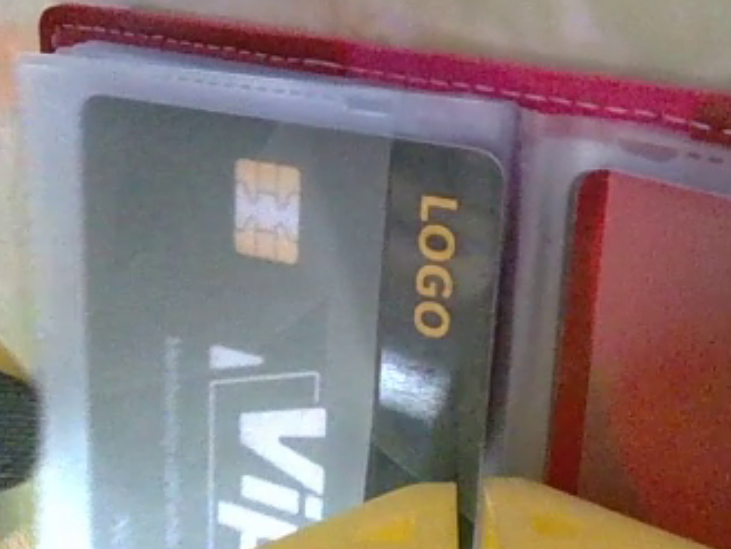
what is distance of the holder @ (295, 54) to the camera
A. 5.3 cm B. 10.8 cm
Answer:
B
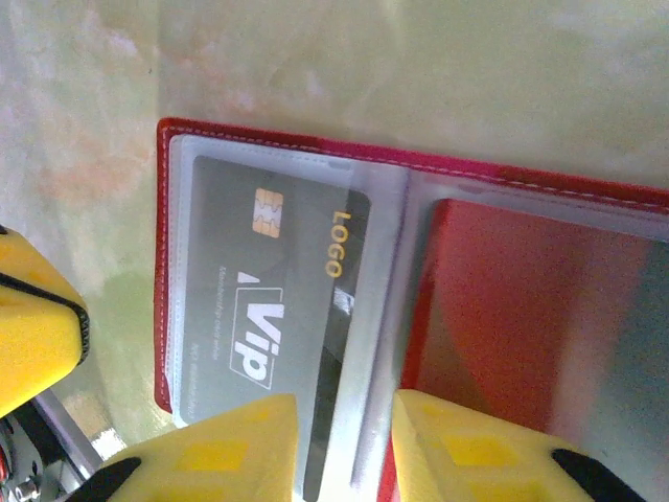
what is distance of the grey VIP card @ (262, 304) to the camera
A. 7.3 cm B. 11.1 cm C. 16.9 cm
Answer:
B
